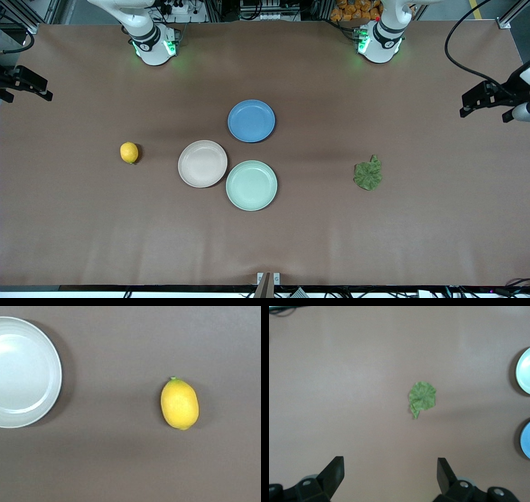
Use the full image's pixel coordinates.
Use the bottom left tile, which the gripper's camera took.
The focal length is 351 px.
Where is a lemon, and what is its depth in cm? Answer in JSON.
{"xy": [180, 403], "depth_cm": 57.9}
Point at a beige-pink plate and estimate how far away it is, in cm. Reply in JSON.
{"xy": [5, 373], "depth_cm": 63.2}
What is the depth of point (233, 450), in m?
0.649
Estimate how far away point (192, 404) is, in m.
0.582
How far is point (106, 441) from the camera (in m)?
0.651
